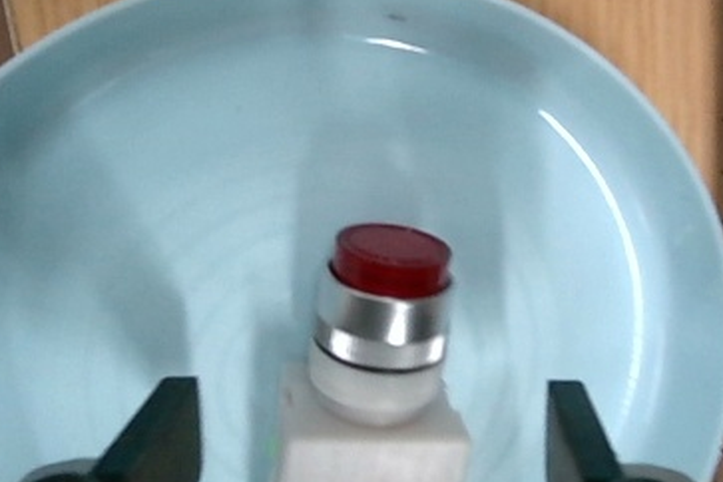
- How far must the fingertips go to be at the light blue plate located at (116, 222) (centimeters)?
= 7.0
- Is the red button less than 10 centimetres away from the gripper tips or not?
= Yes.
